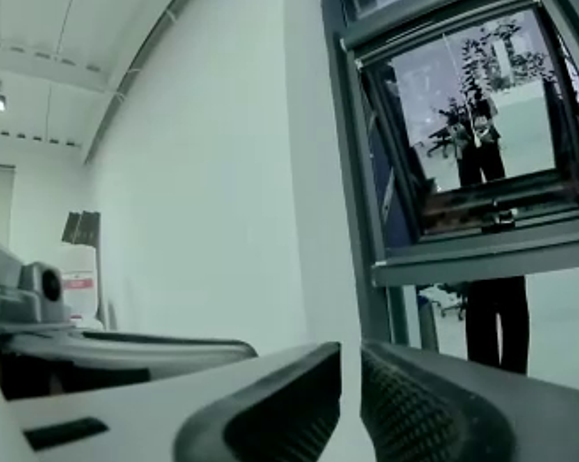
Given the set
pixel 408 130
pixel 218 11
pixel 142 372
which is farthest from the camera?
pixel 218 11

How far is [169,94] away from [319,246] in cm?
115.1

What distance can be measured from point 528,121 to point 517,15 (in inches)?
14.02

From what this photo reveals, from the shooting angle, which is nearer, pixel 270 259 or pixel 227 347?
pixel 227 347

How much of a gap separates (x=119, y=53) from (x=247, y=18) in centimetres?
168.2

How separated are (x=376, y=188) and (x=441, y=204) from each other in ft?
0.663

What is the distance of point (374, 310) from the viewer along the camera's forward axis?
759 millimetres

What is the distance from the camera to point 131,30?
61.74 inches

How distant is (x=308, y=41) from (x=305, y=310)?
32.56 inches

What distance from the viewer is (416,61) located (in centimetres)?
68.9

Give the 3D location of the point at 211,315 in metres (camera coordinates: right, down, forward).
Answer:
(-0.254, 0.271, 0.854)

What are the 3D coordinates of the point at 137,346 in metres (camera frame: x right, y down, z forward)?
(-0.055, 0.040, 0.088)

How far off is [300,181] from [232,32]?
70.6 cm

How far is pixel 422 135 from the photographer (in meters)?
0.695

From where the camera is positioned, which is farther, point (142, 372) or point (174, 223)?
point (174, 223)

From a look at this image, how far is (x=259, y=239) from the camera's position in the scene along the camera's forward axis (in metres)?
0.691

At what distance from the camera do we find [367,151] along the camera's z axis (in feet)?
2.574

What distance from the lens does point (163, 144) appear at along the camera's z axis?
1204 millimetres

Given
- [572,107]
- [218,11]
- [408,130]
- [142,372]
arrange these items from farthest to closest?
[218,11] > [408,130] > [572,107] > [142,372]

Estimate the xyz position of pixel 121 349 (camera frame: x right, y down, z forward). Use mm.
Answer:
(-58, 40, 84)

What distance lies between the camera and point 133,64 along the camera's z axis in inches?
74.30

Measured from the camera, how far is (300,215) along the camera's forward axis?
2.062 feet

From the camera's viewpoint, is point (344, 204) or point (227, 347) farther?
point (344, 204)
